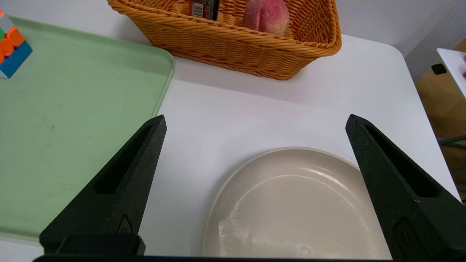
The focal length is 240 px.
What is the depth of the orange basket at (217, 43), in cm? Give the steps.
Physical size ≈ 26.5 cm
Opposite edges: (149, 39), (340, 39)
Size in the image = 340 - 149 = 191 px
Depth = focal length · physical size / size in the image = 240 · 26.5 / 191 = 33.3 cm
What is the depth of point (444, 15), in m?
0.435
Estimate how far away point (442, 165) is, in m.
0.333
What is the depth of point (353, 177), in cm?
27.0
